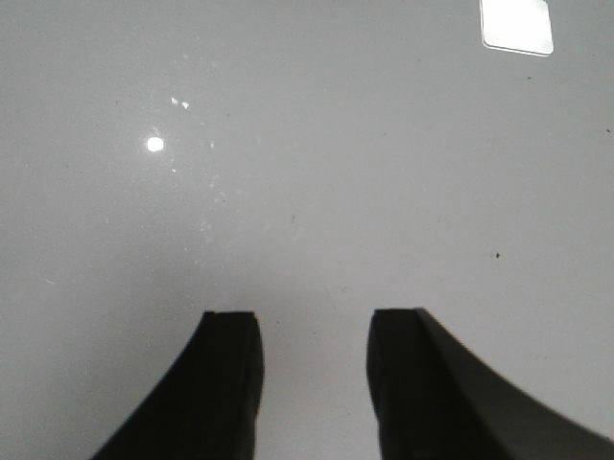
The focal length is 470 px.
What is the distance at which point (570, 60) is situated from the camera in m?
0.427

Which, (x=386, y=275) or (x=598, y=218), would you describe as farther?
(x=598, y=218)

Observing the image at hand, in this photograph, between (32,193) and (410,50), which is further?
(410,50)

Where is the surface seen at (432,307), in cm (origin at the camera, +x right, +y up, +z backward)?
(8.7, -6.0, -32.2)

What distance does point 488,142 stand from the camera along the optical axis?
15.02 inches

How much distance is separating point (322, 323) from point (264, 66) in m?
0.214

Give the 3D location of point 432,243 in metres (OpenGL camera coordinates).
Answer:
(0.092, -0.018, -0.341)

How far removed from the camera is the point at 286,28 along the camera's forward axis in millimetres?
408

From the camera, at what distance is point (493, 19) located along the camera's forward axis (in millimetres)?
437

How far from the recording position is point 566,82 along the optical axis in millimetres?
416

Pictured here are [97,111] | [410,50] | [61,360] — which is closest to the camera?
[61,360]

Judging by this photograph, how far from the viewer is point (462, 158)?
373 millimetres

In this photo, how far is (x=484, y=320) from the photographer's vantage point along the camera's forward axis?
32.2 cm

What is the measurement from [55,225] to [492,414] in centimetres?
31.6

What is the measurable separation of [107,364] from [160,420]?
0.241 metres

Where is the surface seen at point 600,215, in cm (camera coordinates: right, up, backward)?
(22.6, 0.3, -36.5)

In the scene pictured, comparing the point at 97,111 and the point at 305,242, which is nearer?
the point at 305,242

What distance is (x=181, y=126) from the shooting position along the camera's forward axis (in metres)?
0.358

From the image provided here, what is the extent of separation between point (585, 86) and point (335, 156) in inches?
9.37

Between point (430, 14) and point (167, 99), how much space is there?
247mm

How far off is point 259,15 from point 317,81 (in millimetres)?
83

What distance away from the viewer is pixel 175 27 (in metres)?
0.396

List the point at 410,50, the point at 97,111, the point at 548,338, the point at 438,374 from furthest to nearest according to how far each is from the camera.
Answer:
the point at 410,50
the point at 97,111
the point at 548,338
the point at 438,374
